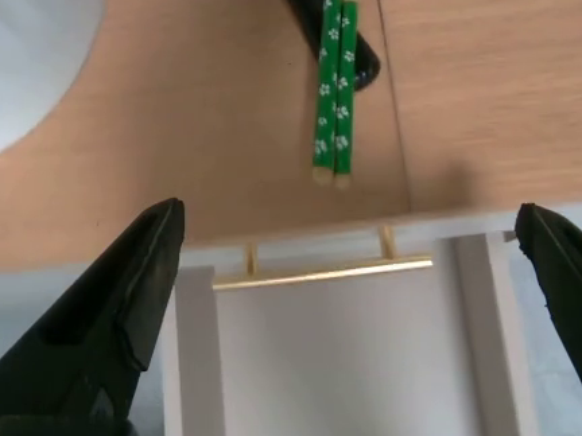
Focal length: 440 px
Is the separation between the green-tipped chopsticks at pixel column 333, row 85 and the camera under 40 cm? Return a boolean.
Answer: True
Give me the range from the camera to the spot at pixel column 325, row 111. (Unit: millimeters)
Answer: 176 mm.
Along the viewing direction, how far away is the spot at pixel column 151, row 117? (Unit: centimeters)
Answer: 20.7 cm.
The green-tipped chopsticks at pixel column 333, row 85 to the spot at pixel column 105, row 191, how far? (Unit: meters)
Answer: 0.110 m.
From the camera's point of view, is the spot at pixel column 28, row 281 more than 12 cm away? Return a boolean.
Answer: True
